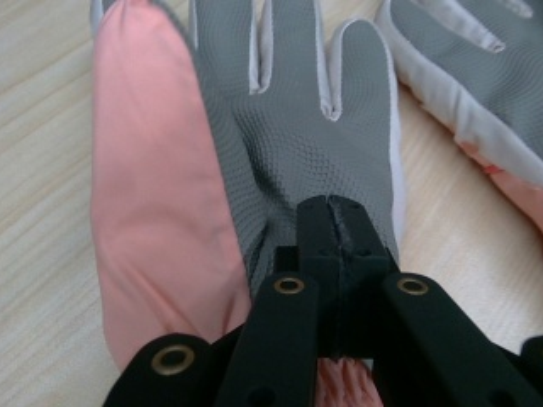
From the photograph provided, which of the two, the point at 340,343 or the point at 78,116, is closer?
the point at 340,343

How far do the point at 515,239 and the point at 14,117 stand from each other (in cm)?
21.0

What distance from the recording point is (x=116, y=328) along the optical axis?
111mm

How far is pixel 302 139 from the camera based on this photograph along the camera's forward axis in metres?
0.12

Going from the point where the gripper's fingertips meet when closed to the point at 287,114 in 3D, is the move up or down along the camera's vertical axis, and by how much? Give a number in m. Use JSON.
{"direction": "up", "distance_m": 0.040}

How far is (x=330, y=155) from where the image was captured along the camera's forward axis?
122mm

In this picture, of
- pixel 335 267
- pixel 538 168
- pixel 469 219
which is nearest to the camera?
pixel 335 267

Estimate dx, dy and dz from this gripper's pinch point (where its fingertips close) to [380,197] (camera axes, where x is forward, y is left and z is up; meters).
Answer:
(0.007, -0.019, 0.009)

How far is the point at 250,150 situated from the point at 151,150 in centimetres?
3.4

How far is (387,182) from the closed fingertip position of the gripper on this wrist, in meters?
0.03

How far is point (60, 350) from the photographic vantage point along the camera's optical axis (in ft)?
0.42

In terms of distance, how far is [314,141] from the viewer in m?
0.12

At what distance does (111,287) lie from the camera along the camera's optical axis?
0.11 m

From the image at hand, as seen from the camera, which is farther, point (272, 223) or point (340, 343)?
point (272, 223)

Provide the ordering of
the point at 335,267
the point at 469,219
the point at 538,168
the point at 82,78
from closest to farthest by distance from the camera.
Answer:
1. the point at 335,267
2. the point at 538,168
3. the point at 469,219
4. the point at 82,78

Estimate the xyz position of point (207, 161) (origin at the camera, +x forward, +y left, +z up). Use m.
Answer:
(0.126, 0.021, 0.014)

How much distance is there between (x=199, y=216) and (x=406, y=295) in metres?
0.07

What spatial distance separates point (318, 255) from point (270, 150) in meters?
0.06

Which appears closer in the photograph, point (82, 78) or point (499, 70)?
point (499, 70)

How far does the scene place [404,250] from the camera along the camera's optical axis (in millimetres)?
138

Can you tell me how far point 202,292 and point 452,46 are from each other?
0.433 feet

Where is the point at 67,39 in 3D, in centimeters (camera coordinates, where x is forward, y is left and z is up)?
(17.4, 9.3, 7.5)

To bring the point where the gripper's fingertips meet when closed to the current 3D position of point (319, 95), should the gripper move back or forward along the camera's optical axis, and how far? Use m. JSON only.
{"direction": "forward", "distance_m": 0.029}

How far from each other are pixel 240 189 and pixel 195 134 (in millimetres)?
27

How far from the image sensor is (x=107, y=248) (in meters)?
0.12

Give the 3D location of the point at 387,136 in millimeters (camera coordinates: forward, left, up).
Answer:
(134, -43, 25)

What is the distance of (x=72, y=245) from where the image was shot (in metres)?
0.14
